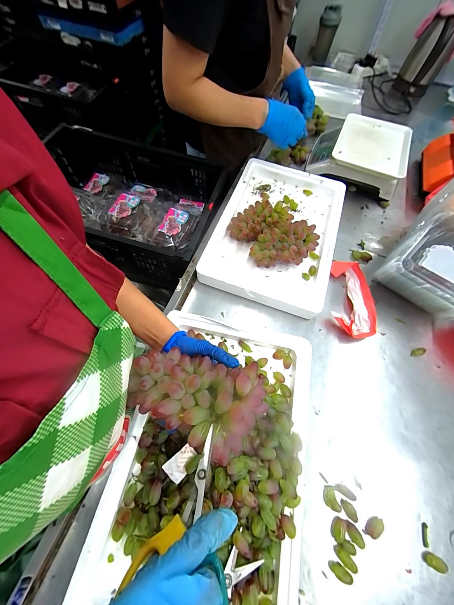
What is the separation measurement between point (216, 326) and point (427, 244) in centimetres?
51.2

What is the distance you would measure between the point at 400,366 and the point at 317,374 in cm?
18.9

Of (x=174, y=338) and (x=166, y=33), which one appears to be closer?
(x=174, y=338)

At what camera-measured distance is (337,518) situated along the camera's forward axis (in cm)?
37.2

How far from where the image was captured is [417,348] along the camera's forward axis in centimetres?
50.1

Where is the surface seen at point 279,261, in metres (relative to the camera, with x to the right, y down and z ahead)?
(0.127, -0.098, 0.542)

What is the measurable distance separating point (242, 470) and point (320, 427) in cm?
18.6

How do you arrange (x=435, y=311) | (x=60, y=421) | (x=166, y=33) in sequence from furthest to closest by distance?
(x=435, y=311) > (x=166, y=33) > (x=60, y=421)

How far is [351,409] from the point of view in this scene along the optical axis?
0.451 meters

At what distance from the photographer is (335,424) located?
1.435ft

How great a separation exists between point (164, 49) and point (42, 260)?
519 millimetres

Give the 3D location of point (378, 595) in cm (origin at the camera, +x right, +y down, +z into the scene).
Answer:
(22.2, 42.9, 33.0)

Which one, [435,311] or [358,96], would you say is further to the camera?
[358,96]

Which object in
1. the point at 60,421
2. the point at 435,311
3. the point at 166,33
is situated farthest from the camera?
the point at 435,311

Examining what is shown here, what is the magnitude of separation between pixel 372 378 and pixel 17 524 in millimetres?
552

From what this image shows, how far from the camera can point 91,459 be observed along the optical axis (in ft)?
0.601

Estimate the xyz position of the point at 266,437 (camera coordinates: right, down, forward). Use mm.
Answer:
(64, 220, 366)

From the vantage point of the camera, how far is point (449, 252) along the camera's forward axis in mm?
474

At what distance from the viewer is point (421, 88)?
3.769ft

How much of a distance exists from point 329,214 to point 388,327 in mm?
338

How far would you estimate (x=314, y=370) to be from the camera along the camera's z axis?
0.476m

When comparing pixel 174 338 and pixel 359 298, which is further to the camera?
pixel 359 298

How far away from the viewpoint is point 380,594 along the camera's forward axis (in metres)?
0.331
